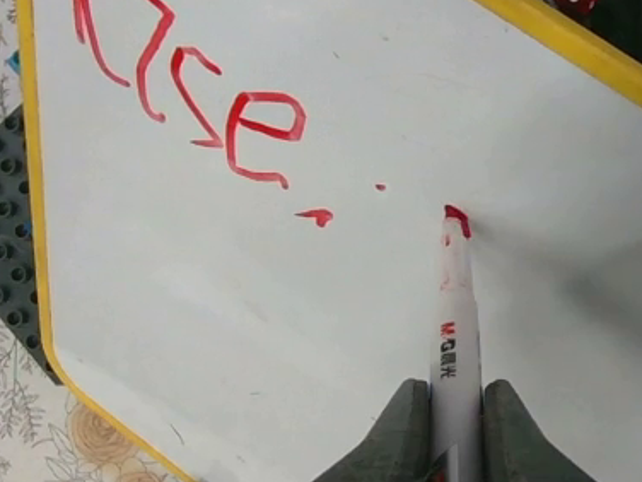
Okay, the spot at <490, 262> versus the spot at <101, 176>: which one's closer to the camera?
The spot at <490, 262>

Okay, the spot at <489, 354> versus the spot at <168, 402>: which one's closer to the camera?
The spot at <489, 354>

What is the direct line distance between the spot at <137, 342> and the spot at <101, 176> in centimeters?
Roughly 7.8 centimetres

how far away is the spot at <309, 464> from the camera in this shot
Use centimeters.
Roughly 28.4 centimetres

